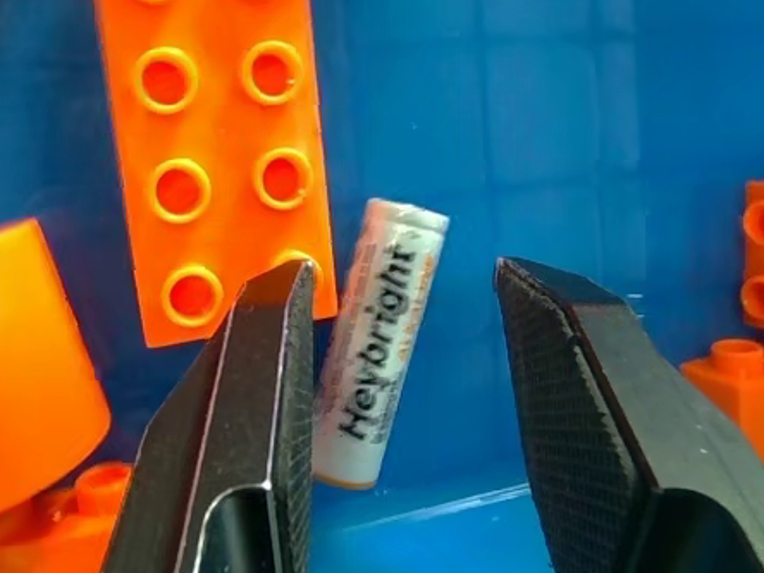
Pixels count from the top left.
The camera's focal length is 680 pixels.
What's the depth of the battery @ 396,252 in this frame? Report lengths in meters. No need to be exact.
0.11 m
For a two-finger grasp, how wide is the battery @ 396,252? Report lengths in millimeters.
13 mm
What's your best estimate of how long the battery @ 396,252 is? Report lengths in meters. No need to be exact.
0.05 m
